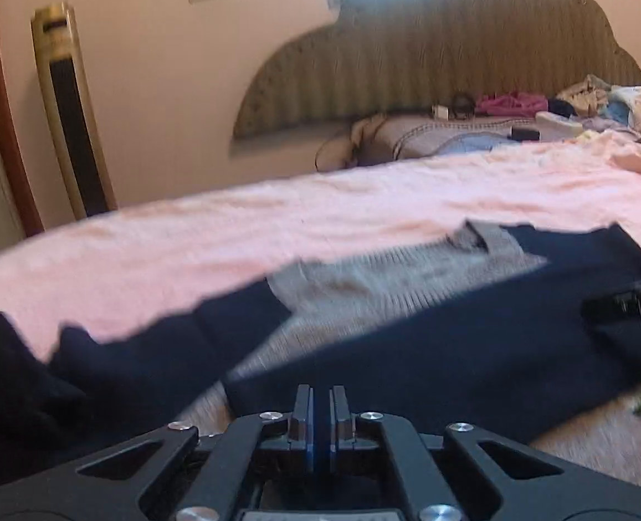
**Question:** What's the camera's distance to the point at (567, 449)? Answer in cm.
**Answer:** Depth: 13.9 cm.

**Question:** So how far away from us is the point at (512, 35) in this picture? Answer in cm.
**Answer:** I'd say 130.8 cm.

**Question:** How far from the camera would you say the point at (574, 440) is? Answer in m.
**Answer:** Approximately 0.143 m.

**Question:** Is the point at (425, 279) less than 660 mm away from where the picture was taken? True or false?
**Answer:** True.

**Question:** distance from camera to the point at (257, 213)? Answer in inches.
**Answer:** 17.9 in or so.

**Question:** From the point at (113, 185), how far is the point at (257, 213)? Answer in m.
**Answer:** Looks like 0.950 m.

